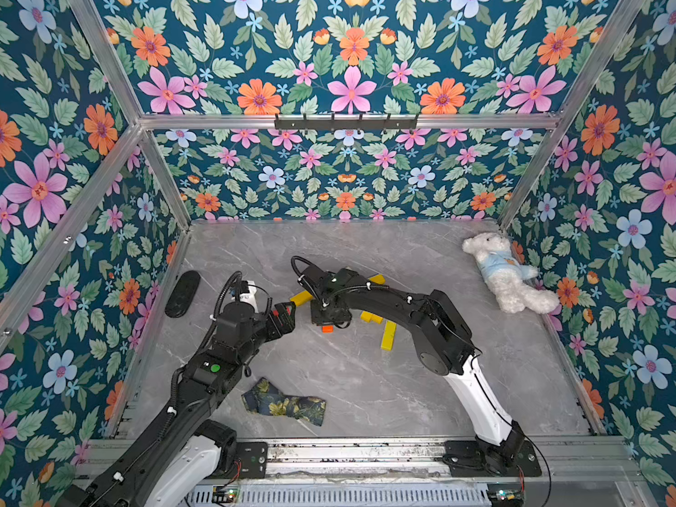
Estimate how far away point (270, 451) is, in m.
0.767
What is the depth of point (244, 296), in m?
0.715
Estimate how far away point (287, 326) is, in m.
0.719
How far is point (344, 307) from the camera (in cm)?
72.7
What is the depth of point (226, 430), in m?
0.677
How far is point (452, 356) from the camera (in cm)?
59.3
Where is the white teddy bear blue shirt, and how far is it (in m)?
(506, 277), 0.964 m
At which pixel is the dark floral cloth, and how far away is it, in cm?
(264, 397), 80.7 cm
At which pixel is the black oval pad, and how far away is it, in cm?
(186, 284), 101.9 cm
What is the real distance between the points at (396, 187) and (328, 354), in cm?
60.9
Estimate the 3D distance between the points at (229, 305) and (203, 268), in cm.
52.4
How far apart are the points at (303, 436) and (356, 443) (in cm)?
12.7
